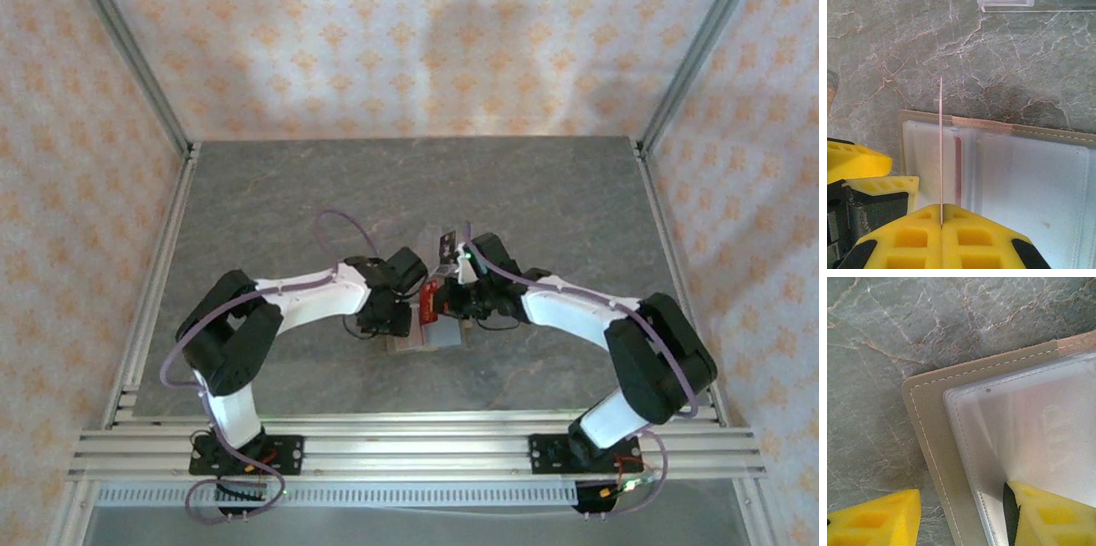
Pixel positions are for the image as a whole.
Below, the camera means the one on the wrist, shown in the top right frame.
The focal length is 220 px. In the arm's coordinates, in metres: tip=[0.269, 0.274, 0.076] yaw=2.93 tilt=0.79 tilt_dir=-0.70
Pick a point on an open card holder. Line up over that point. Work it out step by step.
Open card holder: pixel (1064, 134)
Going straight down, the gripper lands at: (1005, 181)
Gap right in the picture ≈ 0.031 m
Gap up in the picture ≈ 0.032 m
Picture right, in the arm's axes = (cos(yaw), sin(yaw)) = (cos(2.93), sin(2.93)) = (-0.978, 0.210)
Picture up, in the arm's axes = (-sin(yaw), cos(yaw)) = (-0.210, -0.978)
Move = gap right * picture right + gap up * picture up = 0.031 * (-0.978, 0.210) + 0.032 * (-0.210, -0.978) = (-0.037, -0.025) m
Target = tip + move = (0.269, 0.274) + (-0.037, -0.025) = (0.232, 0.249) m
Distance to move = sqrt((-0.037)^2 + (-0.025)^2) = 0.045 m
Lined up to begin with (within 0.02 m)? 0.045 >= 0.02, so no
